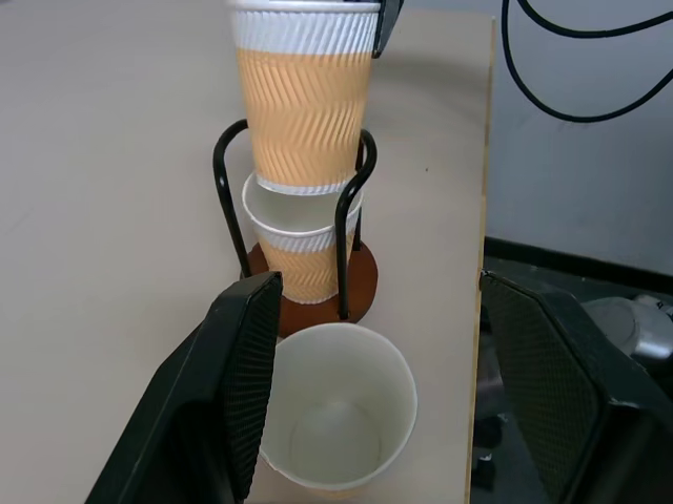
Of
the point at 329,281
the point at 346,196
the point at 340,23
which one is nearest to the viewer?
the point at 340,23

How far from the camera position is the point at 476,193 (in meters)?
0.38

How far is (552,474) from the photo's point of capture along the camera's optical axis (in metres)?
0.07

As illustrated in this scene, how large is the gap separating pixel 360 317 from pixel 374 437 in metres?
0.08

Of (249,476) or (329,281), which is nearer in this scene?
(249,476)

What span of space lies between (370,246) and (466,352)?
111mm

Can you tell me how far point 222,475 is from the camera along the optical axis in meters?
0.07

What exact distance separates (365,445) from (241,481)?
19.7 cm

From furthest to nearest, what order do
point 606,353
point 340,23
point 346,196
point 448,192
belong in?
point 448,192, point 346,196, point 340,23, point 606,353

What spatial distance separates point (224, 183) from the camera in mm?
232

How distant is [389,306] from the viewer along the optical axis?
1.007ft

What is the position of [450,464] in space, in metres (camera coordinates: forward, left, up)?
(0.243, -0.067, -0.125)

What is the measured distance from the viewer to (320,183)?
22.0 centimetres

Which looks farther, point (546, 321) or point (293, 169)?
point (293, 169)

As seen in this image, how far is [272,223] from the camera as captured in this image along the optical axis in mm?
249

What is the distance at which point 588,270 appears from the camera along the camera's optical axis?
1.03 m

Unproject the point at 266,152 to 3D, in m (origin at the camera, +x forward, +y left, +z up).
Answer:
(0.213, 0.036, 0.052)

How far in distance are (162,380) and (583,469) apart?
0.219 ft

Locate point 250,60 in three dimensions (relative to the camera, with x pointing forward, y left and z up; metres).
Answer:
(0.184, 0.038, 0.087)

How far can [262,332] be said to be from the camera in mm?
85

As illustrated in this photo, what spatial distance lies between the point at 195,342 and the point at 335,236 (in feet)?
0.57
